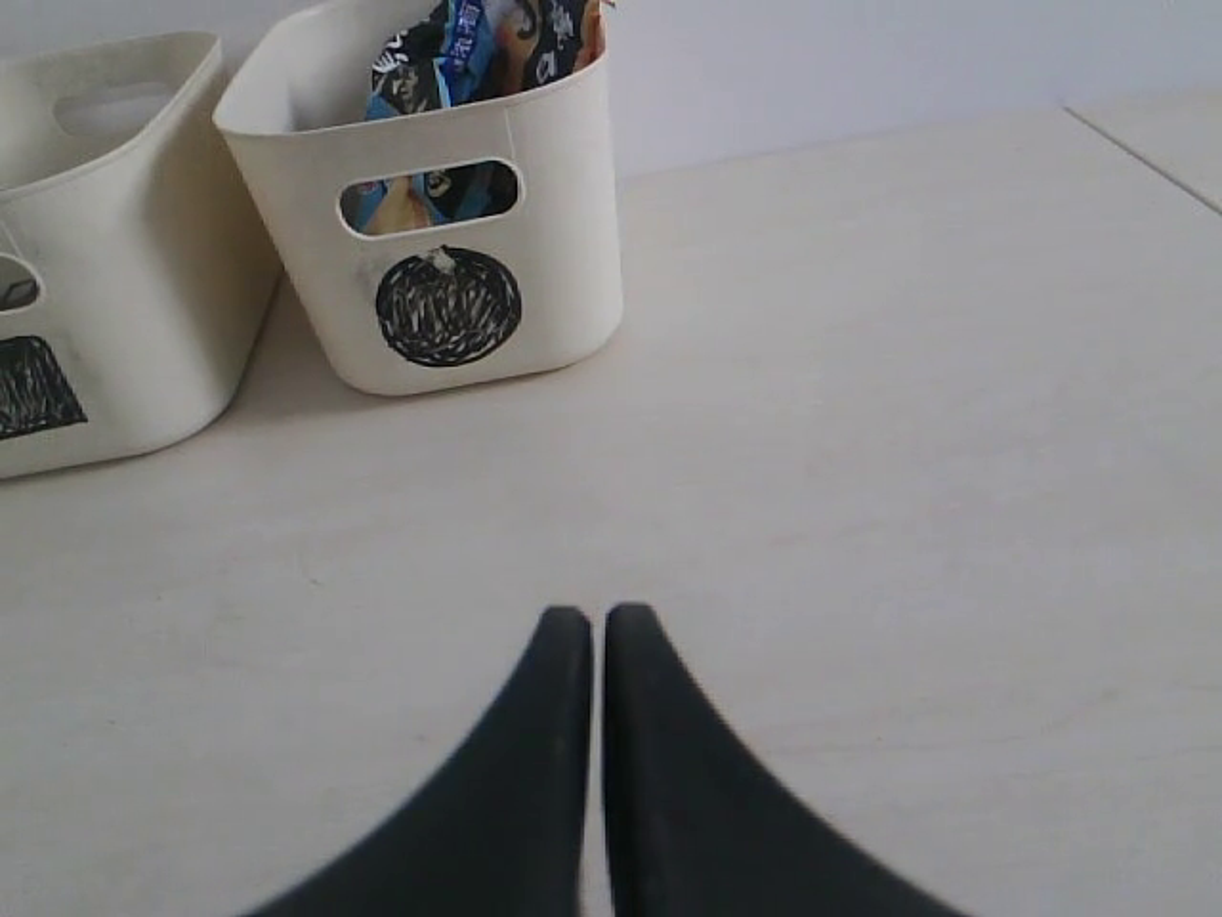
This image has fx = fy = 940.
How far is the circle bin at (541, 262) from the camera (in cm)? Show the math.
True size ≈ 16.0 cm
Edge pixels: (259, 205), (613, 180)
Apparent size = sqrt((613 - 259)^2 + (205 - 180)^2) = 355 px
Distance = focal length * true size / apparent size = 940 * 16.0 / 355 = 42.4 cm
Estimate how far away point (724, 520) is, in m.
0.380
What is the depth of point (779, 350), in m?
0.470
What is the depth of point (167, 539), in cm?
42.0
